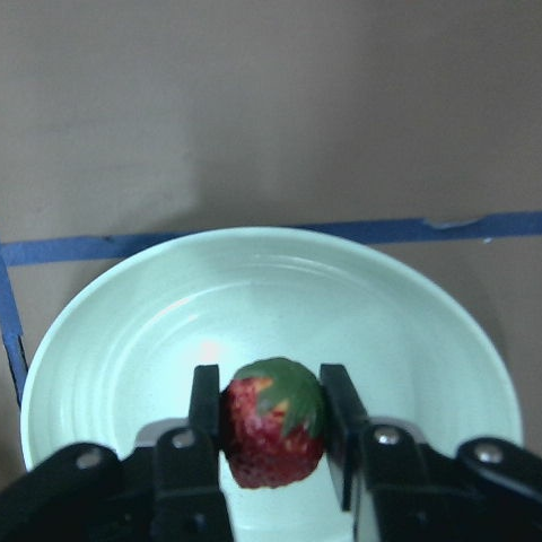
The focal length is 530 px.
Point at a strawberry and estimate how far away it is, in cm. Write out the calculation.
Pixel: (273, 403)
Endpoints: (272, 358), (272, 487)
Span in the image = 487 - 358 = 129 px
Physical span ≈ 3.3 cm
Distance = focal length · physical span / span in the image = 530 · 3.3 / 129 = 13.6 cm
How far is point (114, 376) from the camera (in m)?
0.218
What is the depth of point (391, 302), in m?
0.195
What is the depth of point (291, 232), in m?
0.179
